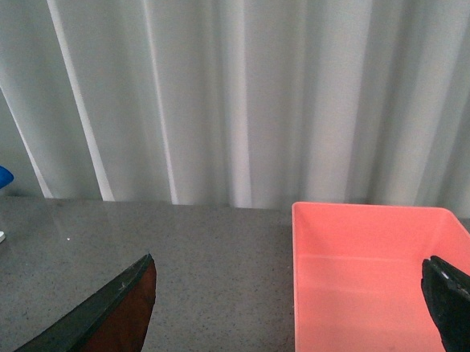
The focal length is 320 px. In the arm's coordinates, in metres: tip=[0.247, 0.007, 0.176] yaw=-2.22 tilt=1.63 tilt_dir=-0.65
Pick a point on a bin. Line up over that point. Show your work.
Bin: at (369, 293)
Going straight down, the gripper lands: below the picture
Gap right in the picture ≈ 0.152 m
Gap up in the picture ≈ 0.276 m
Picture right, in the arm's axes = (cos(yaw), sin(yaw)) = (cos(-2.22), sin(-2.22)) = (-0.605, -0.797)
Picture up, in the arm's axes = (-sin(yaw), cos(yaw)) = (0.797, -0.605)
Move = gap right × picture right + gap up × picture up = 0.152 × (-0.605, -0.797) + 0.276 × (0.797, -0.605) = (0.128, -0.288) m
New position = tip + move = (0.247, 0.007) + (0.128, -0.288) = (0.375, -0.281) m
Length of the move = √(0.128² + (-0.288)²) = 0.315 m
Lined up already (within 0.02 m)? 0.315 ≥ 0.02, so no
